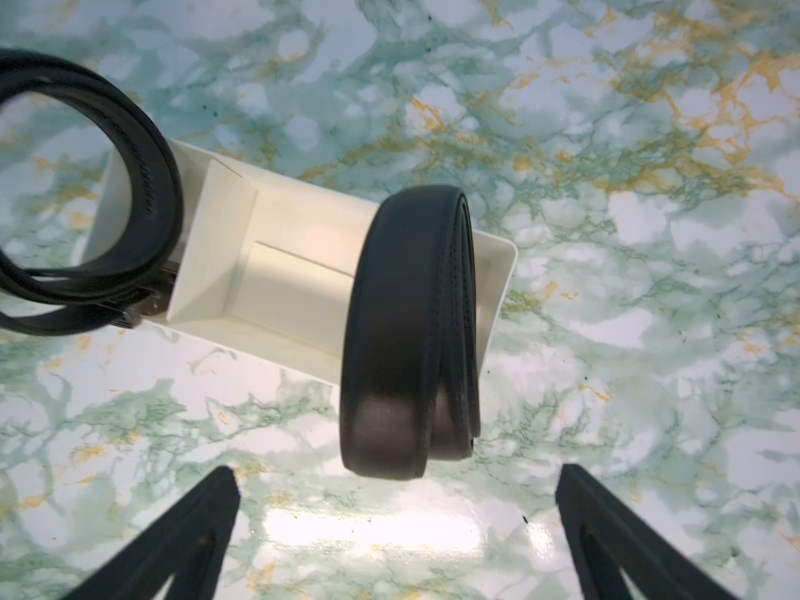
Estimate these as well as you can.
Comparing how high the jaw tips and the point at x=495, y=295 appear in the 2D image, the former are lower.
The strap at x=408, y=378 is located 0.034 m from the end effector's fingertips.
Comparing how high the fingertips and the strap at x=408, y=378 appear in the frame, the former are lower.
